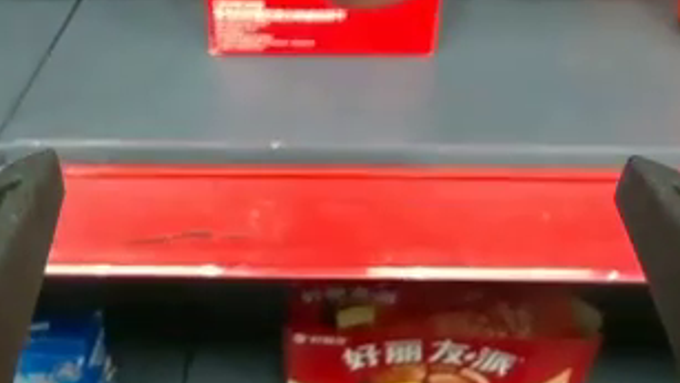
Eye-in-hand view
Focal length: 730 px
the spot at (x=574, y=262) z distance from camera = 26.3 cm
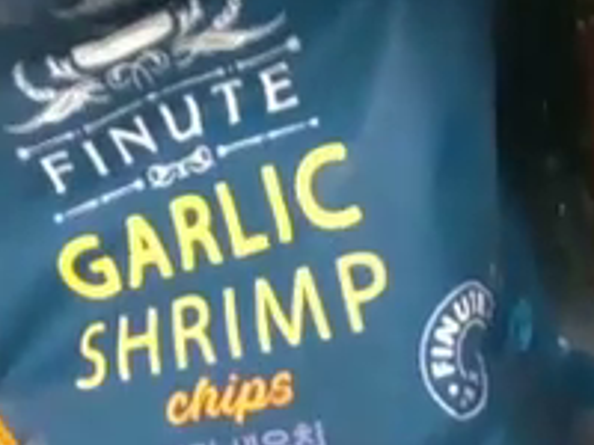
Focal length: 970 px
the spot at (x=182, y=336) z distance from camera = 24.9 cm
